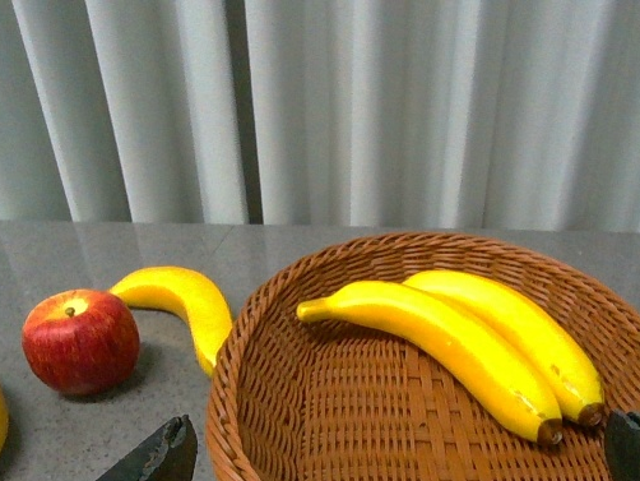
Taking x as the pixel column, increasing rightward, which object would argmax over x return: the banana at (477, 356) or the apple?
the banana
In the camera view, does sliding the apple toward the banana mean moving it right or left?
right
